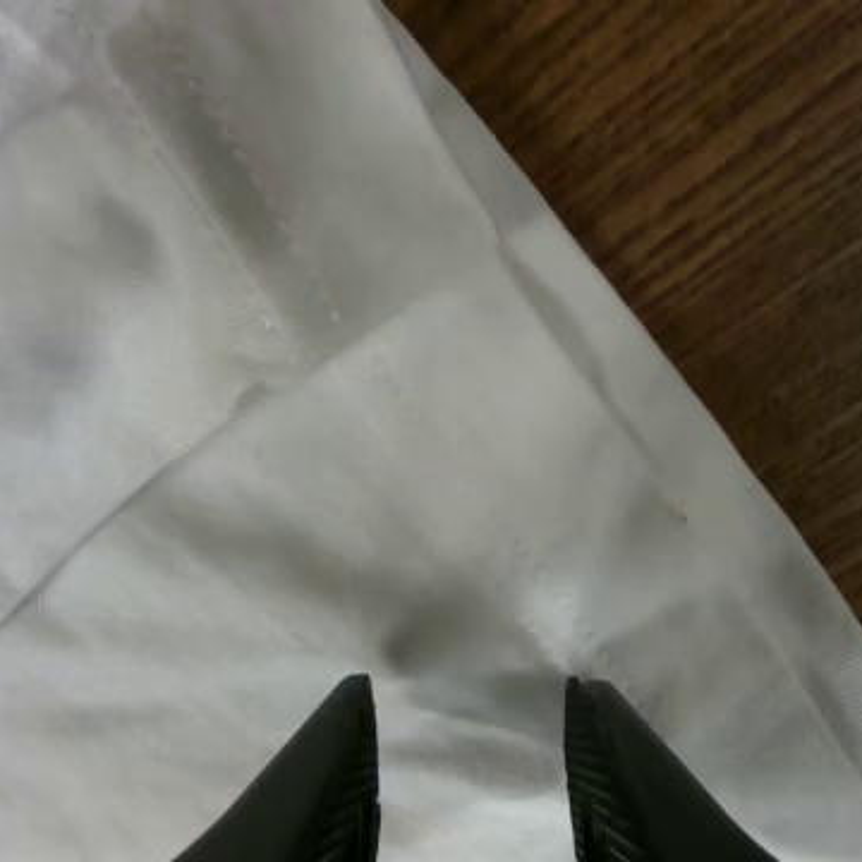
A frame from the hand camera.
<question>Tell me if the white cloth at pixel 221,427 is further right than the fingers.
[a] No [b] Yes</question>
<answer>a</answer>
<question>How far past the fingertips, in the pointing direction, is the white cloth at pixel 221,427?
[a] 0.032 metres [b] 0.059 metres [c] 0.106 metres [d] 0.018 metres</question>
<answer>d</answer>
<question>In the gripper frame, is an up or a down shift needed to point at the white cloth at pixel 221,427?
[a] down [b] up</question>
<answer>b</answer>
